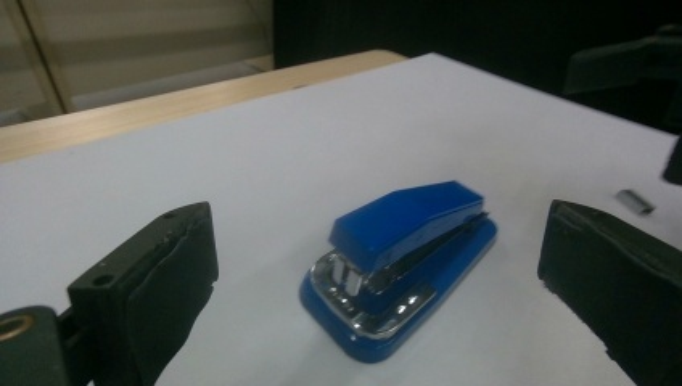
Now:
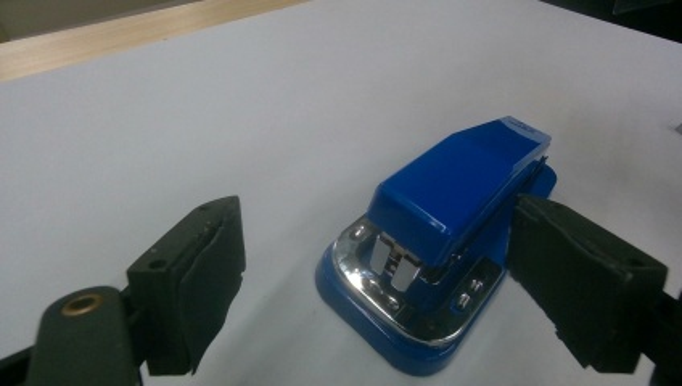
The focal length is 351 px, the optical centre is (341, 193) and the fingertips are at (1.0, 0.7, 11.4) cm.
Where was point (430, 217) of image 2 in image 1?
[362, 240]
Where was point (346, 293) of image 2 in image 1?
[317, 299]
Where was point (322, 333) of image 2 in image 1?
[298, 328]
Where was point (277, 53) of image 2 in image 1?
[290, 125]
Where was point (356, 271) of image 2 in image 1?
[325, 283]
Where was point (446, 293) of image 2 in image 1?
[389, 303]
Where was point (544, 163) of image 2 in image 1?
[486, 217]
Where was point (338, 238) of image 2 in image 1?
[316, 262]
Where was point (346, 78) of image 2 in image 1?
[343, 146]
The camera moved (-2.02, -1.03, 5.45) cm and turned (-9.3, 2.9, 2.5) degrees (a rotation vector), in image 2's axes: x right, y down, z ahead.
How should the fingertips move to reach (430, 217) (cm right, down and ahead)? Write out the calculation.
Match in image 1: (362, 240)
Lens distortion: small
With the camera's turn undone = (362, 240) rotated by (9.3, -2.9, -2.5) degrees = (345, 182)
Disparity in x = 345 - 430 = -85 px
Pixels from centre = 345 - 341 = 4 px
Depth = (focal length × move right - pixels from centre × move ahead) / disparity = (351 × (-2.02) - 4 × 5.45) / (-85) = (-709.02 - 21.8) / (-85) = -730.82 / (-85) = 8.6 cm
Right of the camera = (x - centre x) × depth / focal length = (430 - 341) × 8.6 / 351 = 2.2 cm
Down from the camera = (y - centre y) × depth / focal length = (217 - 193) × 8.6 / 351 = 0.6 cm
From the fingertips = (right, down, depth) - fingertips = (2.2, 0.6, 8.6) - (1.0, 0.7, 11.4) = (1.2, -0.1, -2.8) cm
Is that point where the fingertips would close? maybe
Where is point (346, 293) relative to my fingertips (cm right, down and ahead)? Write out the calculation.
Match in image 1: (317, 299)
Lens distortion: small
With the camera's turn undone = (317, 299) rotated by (9.3, -2.9, -2.5) degrees = (303, 241)
Disparity in y = 241 - 293 = -52 px
Pixels from centre = 241 - 193 = 48 px
Depth = (focal length × move down - pixels from centre × move ahead) / disparity = (351 × (-1.03) - 48 × 5.45) / (-52) = (-361.53 - 261.6) / (-52) = -623.13 / (-52) = 12.0 cm
Right of the camera = (x - centre x) × depth / focal length = (346 - 341) × 12.0 / 351 = 0.2 cm
Down from the camera = (y - centre y) × depth / focal length = (293 - 193) × 12.0 / 351 = 3.4 cm
From the fingertips = (right, down, depth) - fingertips = (0.2, 3.4, 12.0) - (1.0, 0.7, 11.4) = (-0.8, 2.7, 0.6) cm
Is that point where the fingertips would close? no
